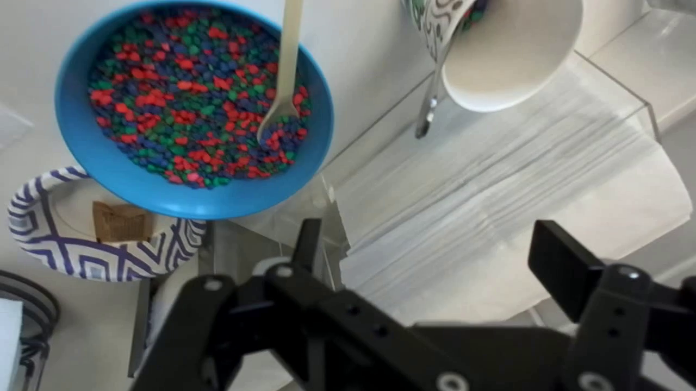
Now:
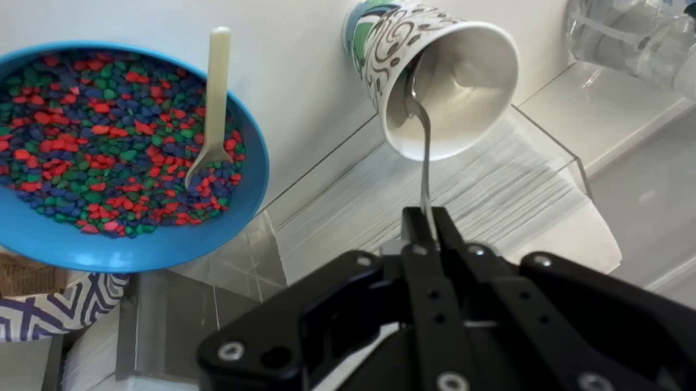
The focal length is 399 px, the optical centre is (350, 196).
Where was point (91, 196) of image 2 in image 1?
[176, 149]
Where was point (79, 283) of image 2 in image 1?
[163, 233]
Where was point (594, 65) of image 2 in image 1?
[671, 13]
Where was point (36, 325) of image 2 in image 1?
[129, 268]
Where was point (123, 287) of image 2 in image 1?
[201, 236]
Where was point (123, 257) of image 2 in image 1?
[202, 206]
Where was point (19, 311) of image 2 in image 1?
[115, 256]
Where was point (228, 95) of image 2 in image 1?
[299, 48]
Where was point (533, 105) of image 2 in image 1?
[602, 57]
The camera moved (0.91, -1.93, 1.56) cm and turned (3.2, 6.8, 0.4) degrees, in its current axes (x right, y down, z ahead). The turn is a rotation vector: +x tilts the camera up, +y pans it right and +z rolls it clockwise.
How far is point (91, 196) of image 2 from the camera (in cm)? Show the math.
In image 1: (176, 149)
Lens distortion: small
With the camera's turn undone = (176, 149) rotated by (-3.2, -6.8, -0.4) degrees = (117, 171)
Parallax in x = 117 - 91 = 26 px
Pixels from centre = 117 - 350 = -233 px
Depth = (focal length * move right - pixels from centre * move ahead) / parallax = (399 * 0.91 - (-233) * 1.56) / 26 = (363.09 - (-363.48)) / 26 = 726.57 / 26 = 27.9 cm
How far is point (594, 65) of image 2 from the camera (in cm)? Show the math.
In image 1: (671, 13)
Lens distortion: small
With the camera's turn undone = (671, 13) rotated by (-3.2, -6.8, -0.4) degrees = (593, 51)
Parallax in y = 51 - 65 = -14 px
Pixels from centre = 51 - 196 = -145 px
Depth = (focal length * move down - pixels from centre * move ahead) / parallax = (399 * (-1.93) - (-145) * 1.56) / (-14) = (-770.07 - (-226.2)) / (-14) = -543.87 / (-14) = 38.8 cm
